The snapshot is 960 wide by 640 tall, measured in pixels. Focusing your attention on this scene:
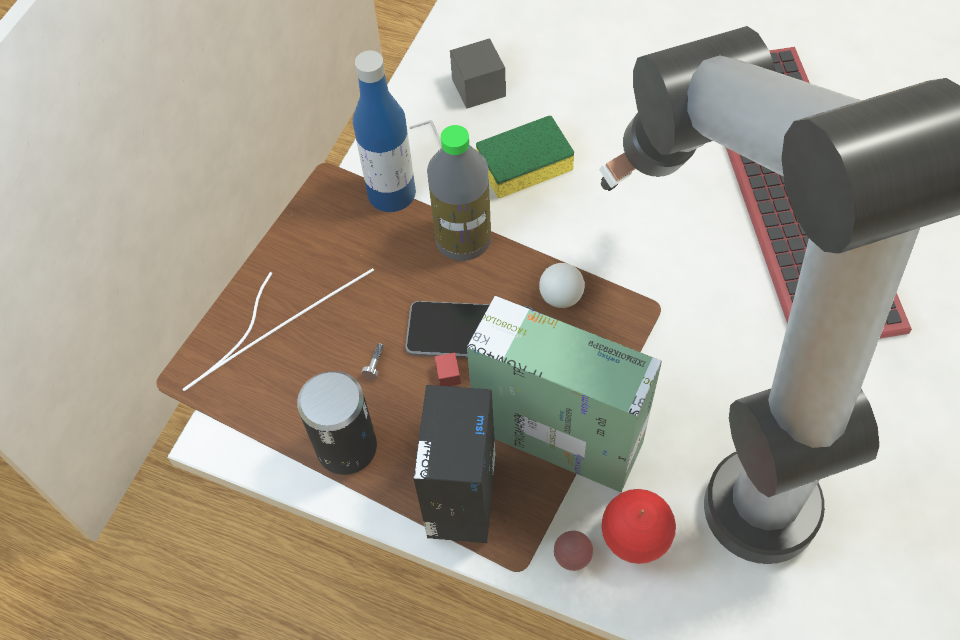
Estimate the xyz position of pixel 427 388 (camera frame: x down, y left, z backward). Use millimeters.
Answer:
(65, 50, -1041)

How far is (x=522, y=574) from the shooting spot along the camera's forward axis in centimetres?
112.1

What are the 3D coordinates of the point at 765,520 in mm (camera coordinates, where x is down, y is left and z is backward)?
(196, -279, -1080)

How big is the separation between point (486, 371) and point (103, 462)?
3.061 feet

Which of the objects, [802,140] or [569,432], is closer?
[802,140]

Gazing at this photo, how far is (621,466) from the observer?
1102 millimetres

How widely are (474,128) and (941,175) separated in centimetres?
81.3

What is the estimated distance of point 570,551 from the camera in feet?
3.584

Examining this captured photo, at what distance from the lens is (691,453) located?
3.875 feet

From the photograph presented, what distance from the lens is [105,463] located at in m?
1.757

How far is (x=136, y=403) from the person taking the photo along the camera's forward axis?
1.789 metres

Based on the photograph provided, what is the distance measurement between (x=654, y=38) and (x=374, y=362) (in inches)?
23.86

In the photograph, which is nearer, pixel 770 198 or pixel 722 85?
pixel 722 85

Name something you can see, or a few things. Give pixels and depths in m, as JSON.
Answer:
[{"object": "box", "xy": [456, 463], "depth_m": 1.002}, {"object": "bottle", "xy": [459, 196], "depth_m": 1.199}]

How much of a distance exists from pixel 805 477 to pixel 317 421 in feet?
1.504

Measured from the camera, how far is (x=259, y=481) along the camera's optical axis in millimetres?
1182

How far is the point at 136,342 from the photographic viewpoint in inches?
67.96

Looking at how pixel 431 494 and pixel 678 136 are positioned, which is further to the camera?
pixel 431 494
